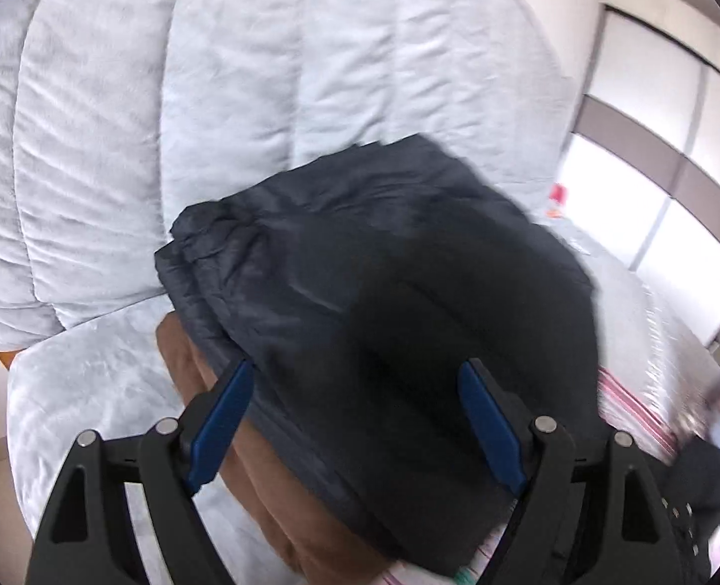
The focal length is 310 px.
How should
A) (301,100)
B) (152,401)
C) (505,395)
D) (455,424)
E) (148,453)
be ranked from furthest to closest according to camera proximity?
(301,100) → (152,401) → (455,424) → (505,395) → (148,453)

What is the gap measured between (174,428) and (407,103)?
50.0 cm

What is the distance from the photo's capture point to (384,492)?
0.104 metres

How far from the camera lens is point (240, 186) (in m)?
0.320

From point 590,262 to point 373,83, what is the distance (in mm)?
879

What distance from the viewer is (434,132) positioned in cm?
48.6

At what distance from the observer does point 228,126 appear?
27.0 centimetres

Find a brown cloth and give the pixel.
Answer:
[247, 493]

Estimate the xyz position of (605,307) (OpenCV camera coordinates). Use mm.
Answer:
(619, 41, 588)

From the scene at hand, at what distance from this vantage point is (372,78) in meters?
0.352

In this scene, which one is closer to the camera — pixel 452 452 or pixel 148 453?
pixel 148 453

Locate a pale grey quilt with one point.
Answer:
[117, 169]

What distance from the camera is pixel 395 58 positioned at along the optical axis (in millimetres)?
354

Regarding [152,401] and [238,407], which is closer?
[238,407]

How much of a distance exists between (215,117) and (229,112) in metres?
0.016

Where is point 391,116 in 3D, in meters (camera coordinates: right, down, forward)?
(0.048, -0.267, 0.409)

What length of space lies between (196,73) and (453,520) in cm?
38.5

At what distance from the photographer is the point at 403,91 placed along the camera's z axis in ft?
1.305

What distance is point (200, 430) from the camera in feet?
0.222
